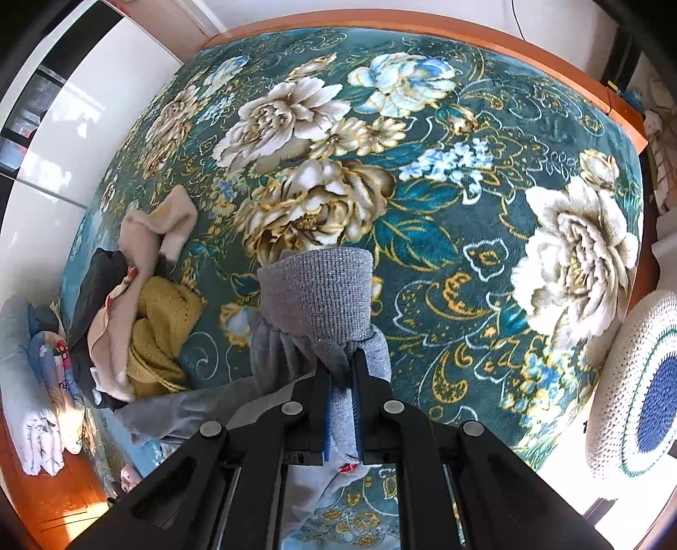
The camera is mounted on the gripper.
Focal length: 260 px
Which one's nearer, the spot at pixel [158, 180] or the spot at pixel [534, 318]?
The spot at pixel [534, 318] is nearer the lens.
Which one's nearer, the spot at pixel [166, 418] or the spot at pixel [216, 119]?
The spot at pixel [166, 418] is nearer the lens.
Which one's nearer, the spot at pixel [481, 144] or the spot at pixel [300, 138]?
The spot at pixel [481, 144] is nearer the lens.
